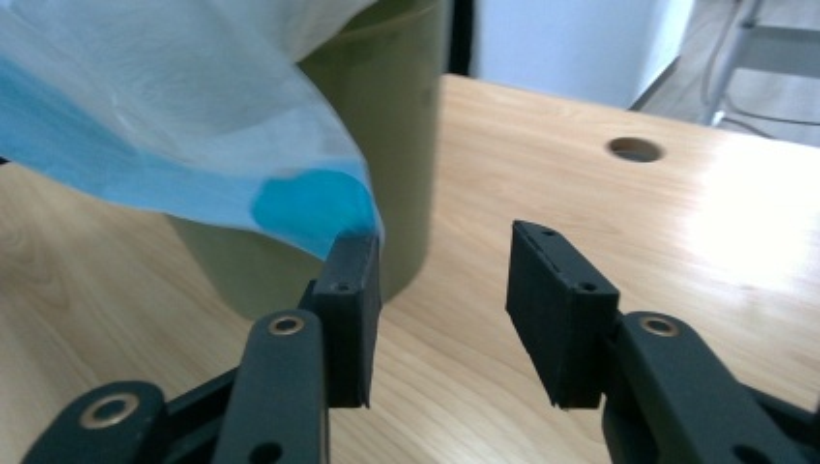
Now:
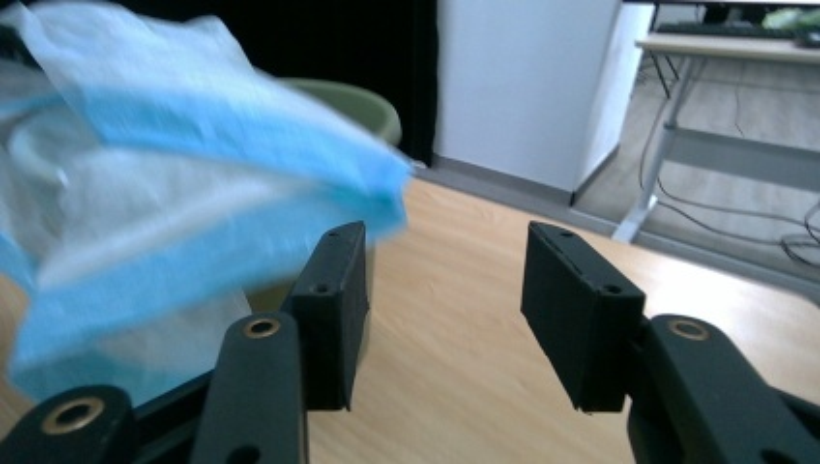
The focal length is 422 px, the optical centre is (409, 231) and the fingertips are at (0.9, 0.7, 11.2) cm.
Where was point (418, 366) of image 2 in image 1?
[491, 267]
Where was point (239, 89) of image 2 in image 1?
out of view
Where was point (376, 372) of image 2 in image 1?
[440, 274]
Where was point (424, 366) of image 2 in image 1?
[498, 267]
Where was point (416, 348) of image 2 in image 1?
[486, 249]
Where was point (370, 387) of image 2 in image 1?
[435, 290]
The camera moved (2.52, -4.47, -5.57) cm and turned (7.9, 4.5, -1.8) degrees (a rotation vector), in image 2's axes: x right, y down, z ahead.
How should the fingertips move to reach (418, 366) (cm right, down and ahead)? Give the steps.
In image 1: (491, 267)
Lens distortion: small
With the camera's turn undone = (491, 267) rotated by (-7.9, -4.5, 1.8) degrees = (456, 328)
Parallax in x = 456 − 418 = 38 px
Pixels from centre = 456 − 409 = 47 px
Depth = (focal length × move right − pixels from centre × move ahead) ÷ parallax = (422 × 2.52 − 47 × (-5.57)) ÷ 38 = (1063.44 − (-261.79)) ÷ 38 = 1325.23 ÷ 38 = 34.9 cm
Right of the camera = (x − centre x) × depth ÷ focal length = (418 − 409) × 34.9 ÷ 422 = 0.7 cm
Down from the camera = (y − centre y) × depth ÷ focal length = (366 − 231) × 34.9 ÷ 422 = 11.2 cm
From the fingertips = (right, down, depth) − fingertips = (0.7, 11.2, 34.9) − (0.9, 0.7, 11.2) = (-0.2, 10.5, 23.7) cm
Is that point where the fingertips would close? no
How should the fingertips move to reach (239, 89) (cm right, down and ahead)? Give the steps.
In image 1: out of view, so can't triangulate
Estimated depth ≈ 16.5 cm
Right of the camera = (x − centre x) × depth ÷ focal length = (239 − 409) × 16.5 ÷ 422 = -6.6 cm
Down from the camera = (y − centre y) × depth ÷ focal length = (89 − 231) × 16.5 ÷ 422 = -5.6 cm
From the fingertips = (right, down, depth) − fingertips = (-6.6, -5.6, 16.5) − (0.9, 0.7, 11.2) = (-7.5, -6.3, 5.3) cm
Is that point where the fingertips would close? no
